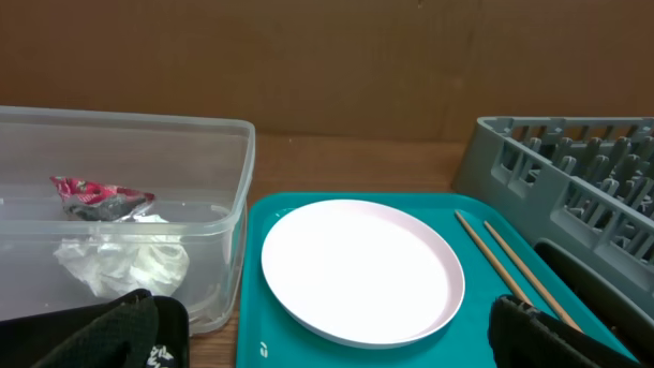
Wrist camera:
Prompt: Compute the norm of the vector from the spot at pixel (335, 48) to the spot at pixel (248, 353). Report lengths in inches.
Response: I get 17.9 inches.

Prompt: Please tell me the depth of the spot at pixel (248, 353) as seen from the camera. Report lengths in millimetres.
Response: The spot at pixel (248, 353) sits about 248 millimetres away.

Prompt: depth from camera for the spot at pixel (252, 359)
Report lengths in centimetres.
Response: Looks like 24.7 centimetres.

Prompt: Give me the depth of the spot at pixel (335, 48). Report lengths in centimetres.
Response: 54.8 centimetres from the camera.

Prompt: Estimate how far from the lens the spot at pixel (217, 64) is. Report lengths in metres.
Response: 0.547 metres, roughly.

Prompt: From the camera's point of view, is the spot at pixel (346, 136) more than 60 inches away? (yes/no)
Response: no

